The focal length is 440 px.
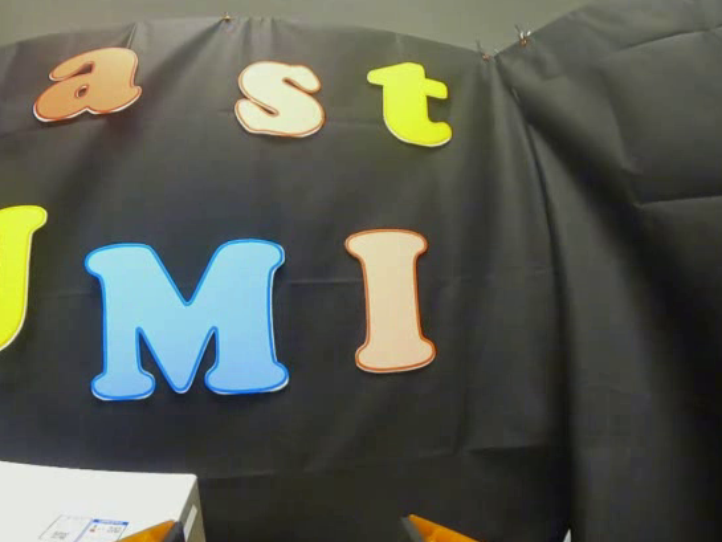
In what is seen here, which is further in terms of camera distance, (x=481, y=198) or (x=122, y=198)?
(x=481, y=198)

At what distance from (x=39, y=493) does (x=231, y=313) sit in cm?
43.8

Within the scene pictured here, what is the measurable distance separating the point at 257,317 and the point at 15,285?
444 mm

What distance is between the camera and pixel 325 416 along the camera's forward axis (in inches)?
27.01

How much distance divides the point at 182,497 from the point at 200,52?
0.934 metres

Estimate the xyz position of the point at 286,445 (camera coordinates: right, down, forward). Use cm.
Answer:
(-12.2, 33.8, 65.7)

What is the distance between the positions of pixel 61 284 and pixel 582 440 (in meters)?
0.938

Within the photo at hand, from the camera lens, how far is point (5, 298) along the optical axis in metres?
0.539

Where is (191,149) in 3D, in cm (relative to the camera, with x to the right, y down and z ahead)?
(-29.5, -26.6, 70.4)

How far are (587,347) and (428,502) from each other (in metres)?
0.450

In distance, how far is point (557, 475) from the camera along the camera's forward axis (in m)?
0.684

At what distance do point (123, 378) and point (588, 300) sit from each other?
80.4 centimetres

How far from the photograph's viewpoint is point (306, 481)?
0.652 metres

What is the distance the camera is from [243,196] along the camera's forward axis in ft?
2.351

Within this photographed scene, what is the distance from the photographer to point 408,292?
30.36 inches

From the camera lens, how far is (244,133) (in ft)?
2.434

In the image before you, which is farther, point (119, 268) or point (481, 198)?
point (481, 198)

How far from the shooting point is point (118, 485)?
0.398 metres

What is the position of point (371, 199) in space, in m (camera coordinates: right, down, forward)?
(0.023, -0.154, 0.790)

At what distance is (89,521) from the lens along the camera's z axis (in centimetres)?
29.6
